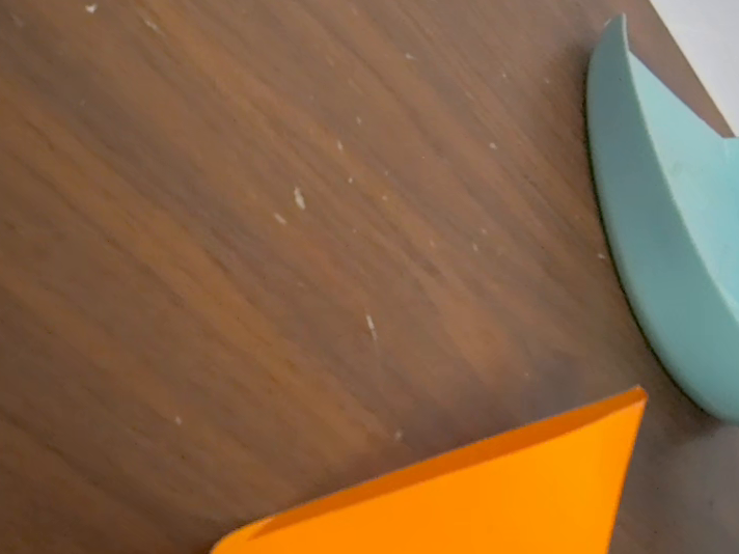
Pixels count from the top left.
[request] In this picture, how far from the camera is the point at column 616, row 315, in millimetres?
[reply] 245 millimetres
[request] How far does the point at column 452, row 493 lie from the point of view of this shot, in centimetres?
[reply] 13.7 centimetres
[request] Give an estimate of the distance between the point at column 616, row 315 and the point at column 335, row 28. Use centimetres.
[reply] 12.7 centimetres
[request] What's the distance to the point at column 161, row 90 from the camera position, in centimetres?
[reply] 12.6 centimetres
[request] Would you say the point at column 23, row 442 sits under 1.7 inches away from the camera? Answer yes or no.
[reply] no
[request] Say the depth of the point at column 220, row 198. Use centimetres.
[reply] 13.0 centimetres
